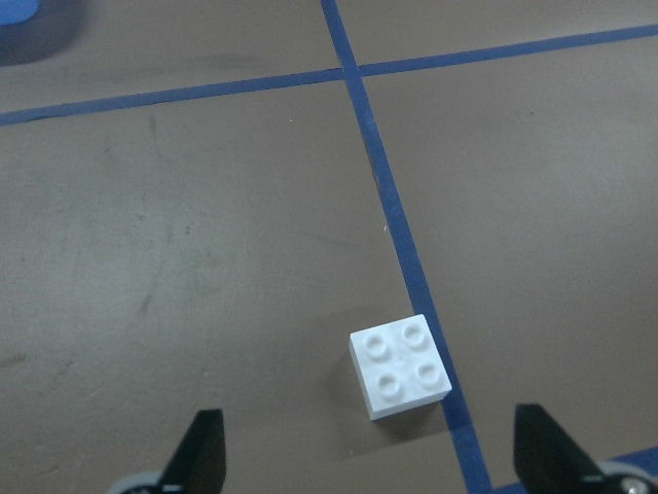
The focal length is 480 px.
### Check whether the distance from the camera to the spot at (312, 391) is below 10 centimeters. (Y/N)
N

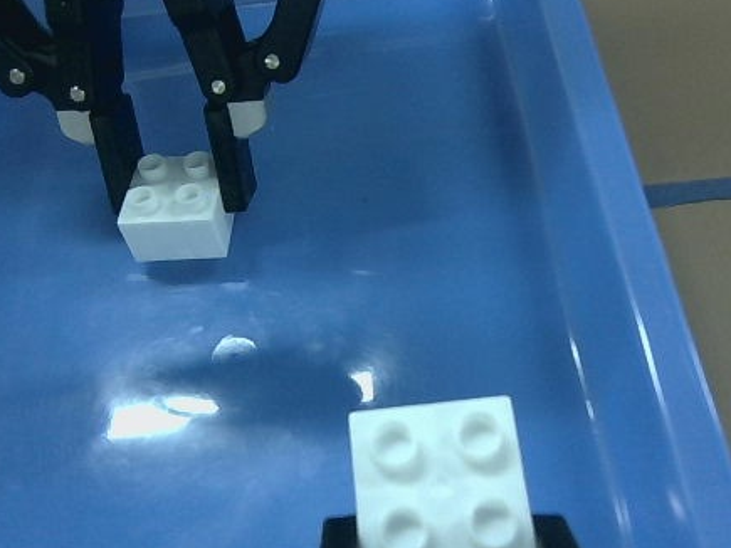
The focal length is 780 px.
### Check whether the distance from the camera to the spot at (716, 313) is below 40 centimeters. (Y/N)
Y

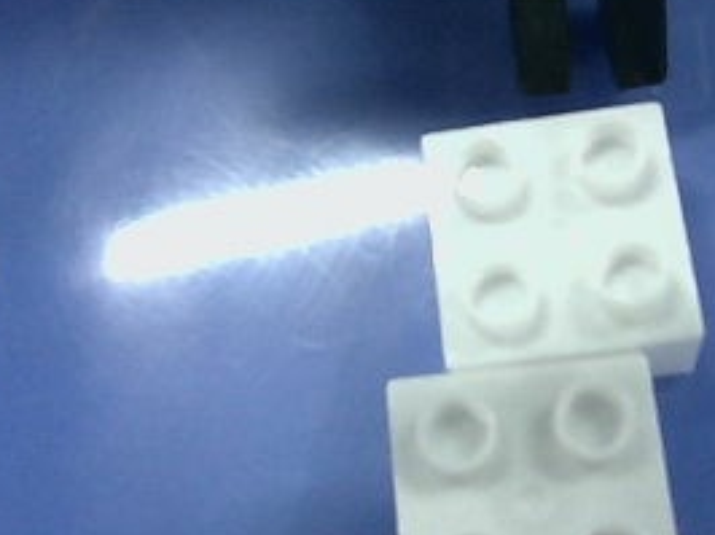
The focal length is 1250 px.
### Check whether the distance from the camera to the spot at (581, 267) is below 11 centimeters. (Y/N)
N

